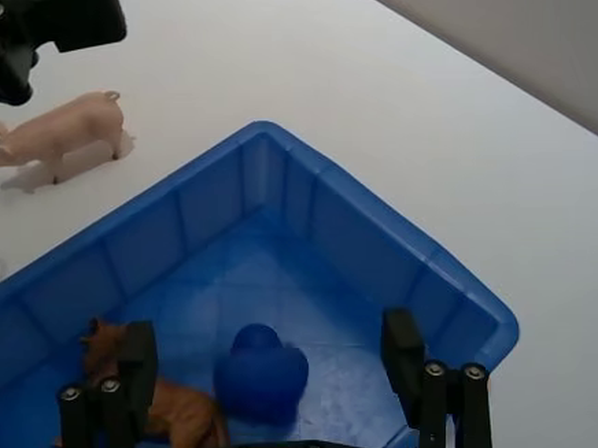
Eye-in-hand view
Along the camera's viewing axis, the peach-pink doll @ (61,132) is 0.339 metres out.
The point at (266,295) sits 0.327 metres from the camera.
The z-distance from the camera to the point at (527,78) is 0.454 metres.
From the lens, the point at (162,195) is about 0.281 metres away.
